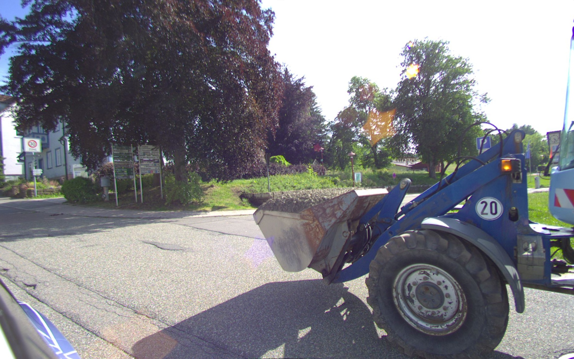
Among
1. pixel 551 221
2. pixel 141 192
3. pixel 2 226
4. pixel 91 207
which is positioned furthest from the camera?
pixel 141 192

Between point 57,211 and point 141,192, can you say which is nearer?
point 57,211

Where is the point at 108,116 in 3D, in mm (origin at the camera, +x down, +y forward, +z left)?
(-2336, 11566, 6756)

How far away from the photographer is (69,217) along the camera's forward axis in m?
11.5

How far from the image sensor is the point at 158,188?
16.9m

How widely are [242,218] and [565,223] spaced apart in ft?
32.7

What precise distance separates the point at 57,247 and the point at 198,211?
6809 mm

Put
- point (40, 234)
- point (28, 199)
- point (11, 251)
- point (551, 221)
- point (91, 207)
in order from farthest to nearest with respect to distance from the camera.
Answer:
1. point (28, 199)
2. point (91, 207)
3. point (40, 234)
4. point (11, 251)
5. point (551, 221)

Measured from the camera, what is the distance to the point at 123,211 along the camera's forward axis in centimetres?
1264

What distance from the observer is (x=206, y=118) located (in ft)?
44.1

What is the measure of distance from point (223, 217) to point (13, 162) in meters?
36.2

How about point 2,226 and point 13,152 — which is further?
point 13,152

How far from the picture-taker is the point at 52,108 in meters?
13.7

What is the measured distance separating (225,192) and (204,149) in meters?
4.00

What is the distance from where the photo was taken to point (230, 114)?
490 inches

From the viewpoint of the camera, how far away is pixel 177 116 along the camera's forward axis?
11841mm

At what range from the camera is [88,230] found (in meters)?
8.59

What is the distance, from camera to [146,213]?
12.2m

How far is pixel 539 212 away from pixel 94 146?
1663cm

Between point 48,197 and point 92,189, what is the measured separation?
762 centimetres

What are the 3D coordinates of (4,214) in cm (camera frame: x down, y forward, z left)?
(144, 1225, 1144)

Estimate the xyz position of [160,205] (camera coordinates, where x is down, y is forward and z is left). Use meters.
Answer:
(1.20, 13.75, 5.64)

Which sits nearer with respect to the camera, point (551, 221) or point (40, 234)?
point (551, 221)
